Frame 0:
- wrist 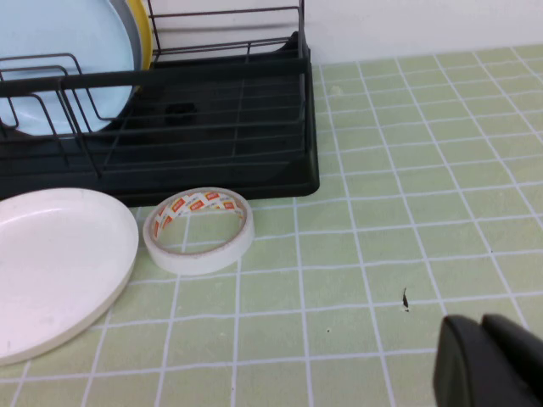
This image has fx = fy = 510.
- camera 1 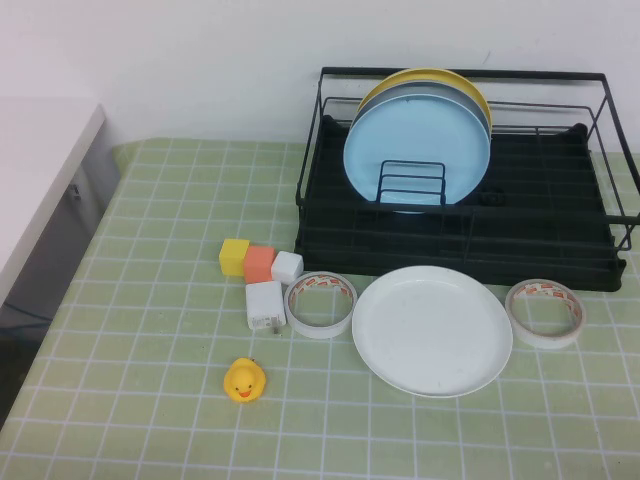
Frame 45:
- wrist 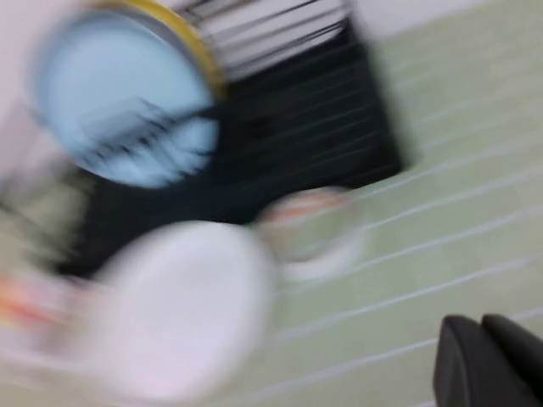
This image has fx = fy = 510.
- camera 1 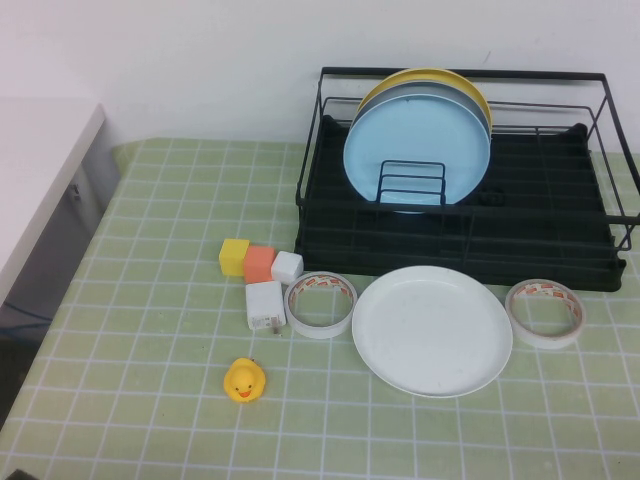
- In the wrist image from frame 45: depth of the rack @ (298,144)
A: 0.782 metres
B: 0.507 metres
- B
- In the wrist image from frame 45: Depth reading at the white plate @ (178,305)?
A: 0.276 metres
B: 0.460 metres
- B
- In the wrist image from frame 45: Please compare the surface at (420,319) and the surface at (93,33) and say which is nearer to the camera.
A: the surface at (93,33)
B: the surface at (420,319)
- B
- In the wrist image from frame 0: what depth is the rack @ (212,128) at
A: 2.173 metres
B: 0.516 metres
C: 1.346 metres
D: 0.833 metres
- B
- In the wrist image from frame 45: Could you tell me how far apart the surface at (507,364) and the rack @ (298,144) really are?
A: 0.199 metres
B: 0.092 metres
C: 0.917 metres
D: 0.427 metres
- D
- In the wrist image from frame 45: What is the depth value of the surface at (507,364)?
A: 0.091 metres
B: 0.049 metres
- A
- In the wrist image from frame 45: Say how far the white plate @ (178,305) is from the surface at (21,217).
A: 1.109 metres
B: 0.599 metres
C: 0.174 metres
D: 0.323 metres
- D
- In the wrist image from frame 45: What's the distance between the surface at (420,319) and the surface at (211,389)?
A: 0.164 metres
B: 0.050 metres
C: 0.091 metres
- A
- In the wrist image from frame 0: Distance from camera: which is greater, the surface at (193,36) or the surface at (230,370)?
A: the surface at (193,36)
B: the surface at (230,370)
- A
